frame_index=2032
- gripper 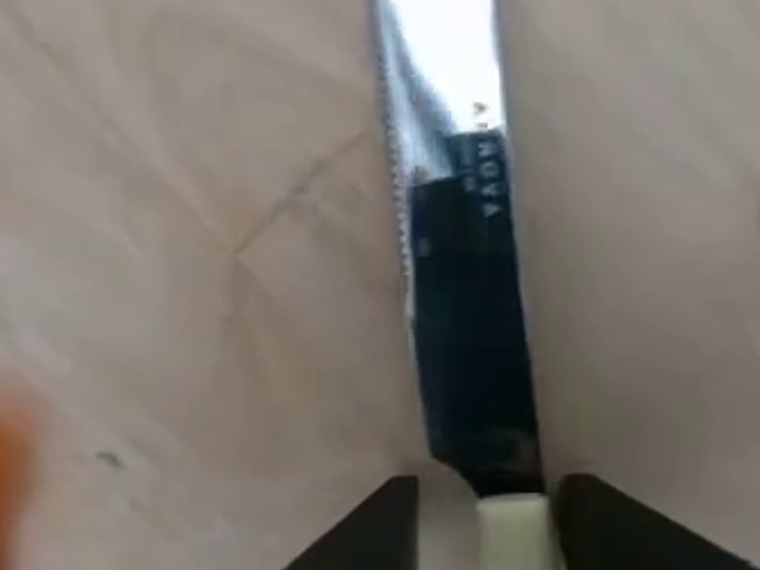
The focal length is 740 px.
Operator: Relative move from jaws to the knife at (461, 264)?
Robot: Left 0.5 centimetres, up 3.5 centimetres, forward 0.1 centimetres.
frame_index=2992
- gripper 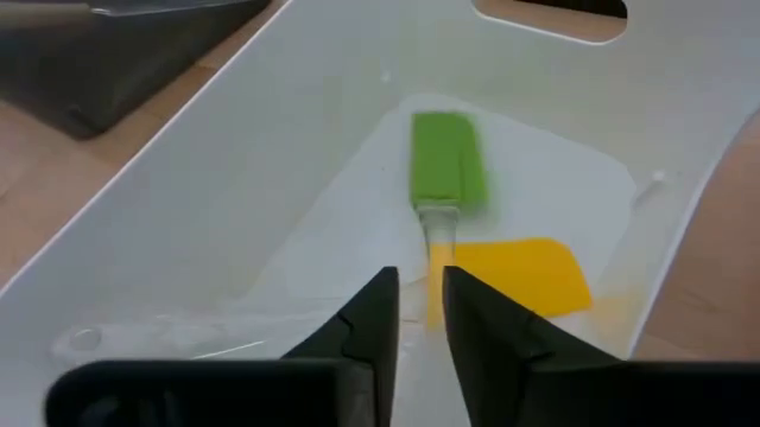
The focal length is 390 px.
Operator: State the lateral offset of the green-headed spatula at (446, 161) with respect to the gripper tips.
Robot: Right 1.7 centimetres.
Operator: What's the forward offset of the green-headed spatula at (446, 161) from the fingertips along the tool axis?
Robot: 7.1 centimetres.
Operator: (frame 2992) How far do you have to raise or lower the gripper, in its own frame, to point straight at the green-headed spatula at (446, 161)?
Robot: Up 1.9 centimetres.
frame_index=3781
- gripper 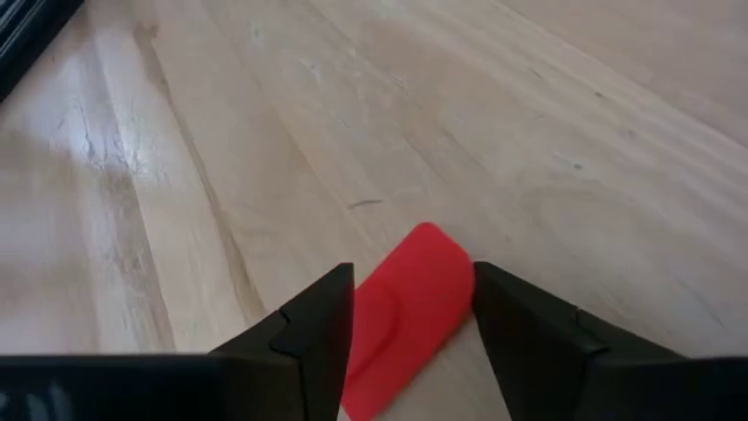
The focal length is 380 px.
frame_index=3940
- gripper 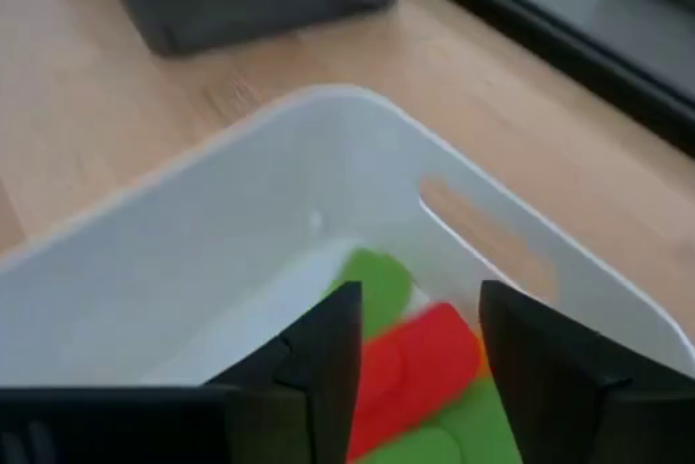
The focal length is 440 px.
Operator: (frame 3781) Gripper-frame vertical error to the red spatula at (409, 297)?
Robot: Down 0.2 centimetres.
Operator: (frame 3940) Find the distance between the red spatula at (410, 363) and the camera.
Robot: 14.7 centimetres.
